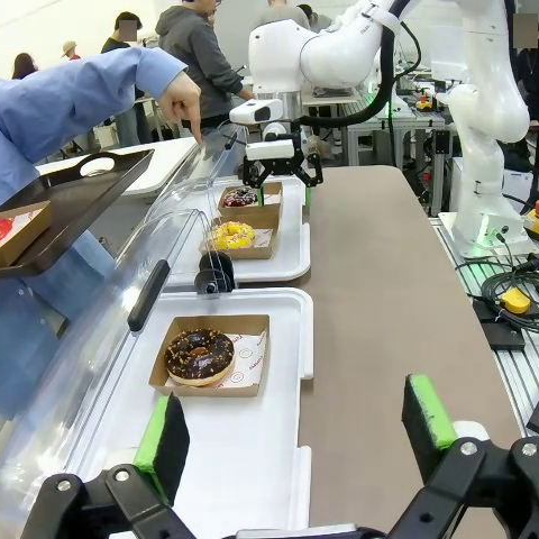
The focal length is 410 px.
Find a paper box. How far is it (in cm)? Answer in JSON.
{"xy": [248, 328], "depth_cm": 57.2}
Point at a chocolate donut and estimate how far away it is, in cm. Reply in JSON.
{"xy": [201, 354], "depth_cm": 52.3}
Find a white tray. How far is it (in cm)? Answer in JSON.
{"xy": [246, 477], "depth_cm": 39.2}
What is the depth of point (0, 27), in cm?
401.2
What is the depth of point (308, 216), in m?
0.864
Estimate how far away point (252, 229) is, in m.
0.799
